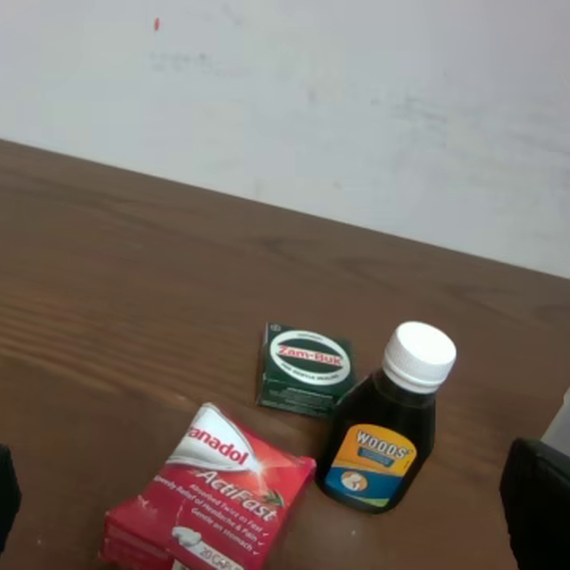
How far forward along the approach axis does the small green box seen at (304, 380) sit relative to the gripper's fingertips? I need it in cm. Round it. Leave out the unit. 20
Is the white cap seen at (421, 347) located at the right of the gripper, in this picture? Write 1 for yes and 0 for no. 1
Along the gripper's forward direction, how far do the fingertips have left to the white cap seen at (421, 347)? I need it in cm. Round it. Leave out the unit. 13
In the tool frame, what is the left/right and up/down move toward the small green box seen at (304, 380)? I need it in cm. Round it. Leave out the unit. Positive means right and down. 4, 13
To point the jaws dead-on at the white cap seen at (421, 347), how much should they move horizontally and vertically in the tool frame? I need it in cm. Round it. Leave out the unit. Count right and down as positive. 8, 6
